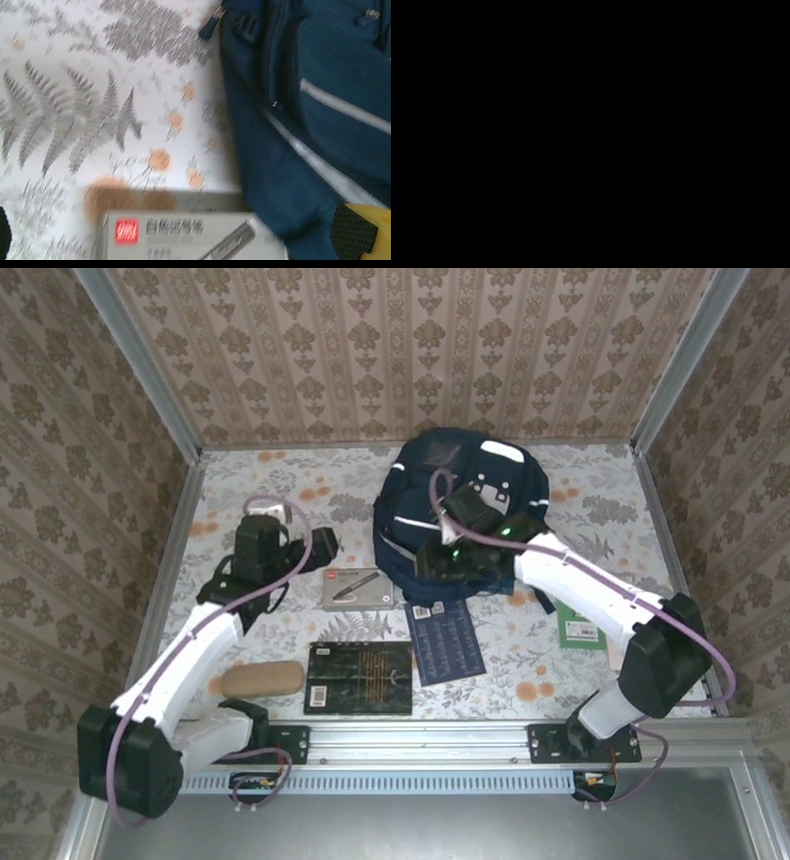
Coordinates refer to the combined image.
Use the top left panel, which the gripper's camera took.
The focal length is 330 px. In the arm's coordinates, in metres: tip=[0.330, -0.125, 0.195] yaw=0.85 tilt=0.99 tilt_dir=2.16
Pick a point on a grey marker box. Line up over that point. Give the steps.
Grey marker box: at (186, 256)
Going straight down, the gripper lands at: (81, 254)
Error right in the picture: about 0.069 m
Error up in the picture: about -0.002 m
Picture right, in the arm's axes = (cos(yaw), sin(yaw)) = (cos(0.85), sin(0.85)) = (0.660, 0.751)
Picture up, in the arm's axes = (-sin(yaw), cos(yaw)) = (-0.751, 0.660)
Move = error right * picture right + error up * picture up = 0.069 * (0.660, 0.751) + (-0.002) * (-0.751, 0.660) = (0.047, 0.050) m
Goal = tip + move = (0.330, -0.125) + (0.047, 0.050) = (0.377, -0.075) m
Length of the move = sqrt(0.047^2 + 0.050^2) = 0.069 m
Already lined up (within 0.02 m)? 0.069 >= 0.02, so no
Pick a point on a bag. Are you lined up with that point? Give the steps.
Bag: at (331, 66)
Going straight down, the gripper lands at: (81, 254)
Error right in the picture: about 0.207 m
Error up in the picture: about 0.161 m
Picture right, in the arm's axes = (cos(yaw), sin(yaw)) = (cos(0.85), sin(0.85)) = (0.660, 0.751)
Picture up, in the arm's axes = (-sin(yaw), cos(yaw)) = (-0.751, 0.660)
Move = error right * picture right + error up * picture up = 0.207 * (0.660, 0.751) + 0.161 * (-0.751, 0.660) = (0.016, 0.262) m
Goal = tip + move = (0.330, -0.125) + (0.016, 0.262) = (0.346, 0.137) m
Length of the move = sqrt(0.016^2 + 0.262^2) = 0.262 m
Lined up (within 0.02 m)? 0.262 >= 0.02, so no
